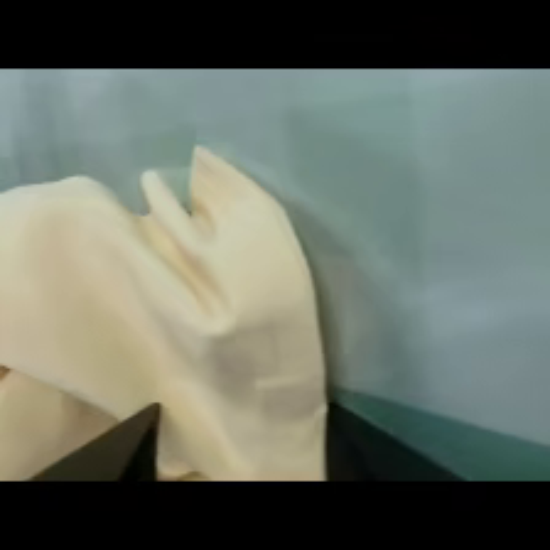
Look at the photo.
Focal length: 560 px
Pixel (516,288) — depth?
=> 4.8 inches.
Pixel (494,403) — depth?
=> 5.3 inches.
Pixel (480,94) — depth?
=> 4.5 inches.
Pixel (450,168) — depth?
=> 4.8 inches.
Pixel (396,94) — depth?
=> 5.0 inches.
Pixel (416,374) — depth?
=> 5.8 inches.
